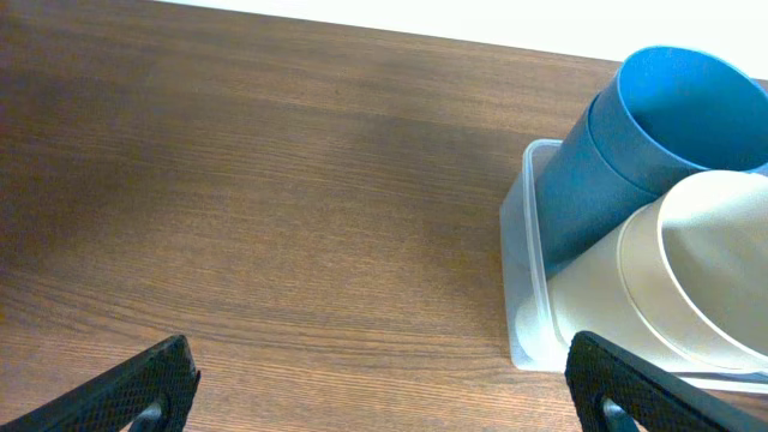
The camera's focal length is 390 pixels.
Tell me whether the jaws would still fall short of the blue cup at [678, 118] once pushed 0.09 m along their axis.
yep
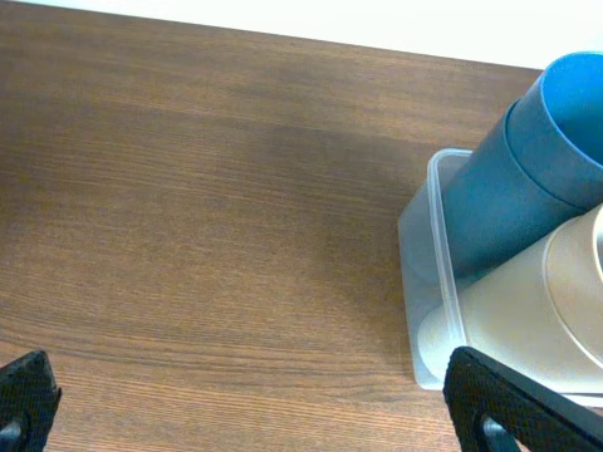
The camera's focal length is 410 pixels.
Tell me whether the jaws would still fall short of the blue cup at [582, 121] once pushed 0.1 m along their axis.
yep
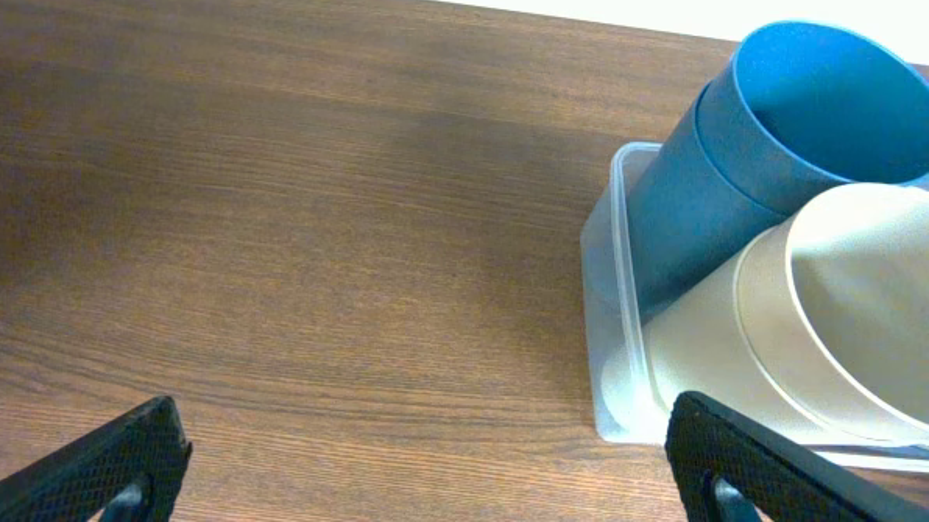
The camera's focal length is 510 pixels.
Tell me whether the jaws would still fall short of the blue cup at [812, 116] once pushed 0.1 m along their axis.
yep
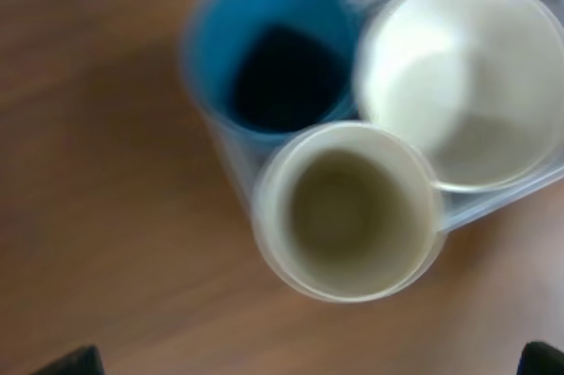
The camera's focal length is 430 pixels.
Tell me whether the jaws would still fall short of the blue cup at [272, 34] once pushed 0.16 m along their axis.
yep
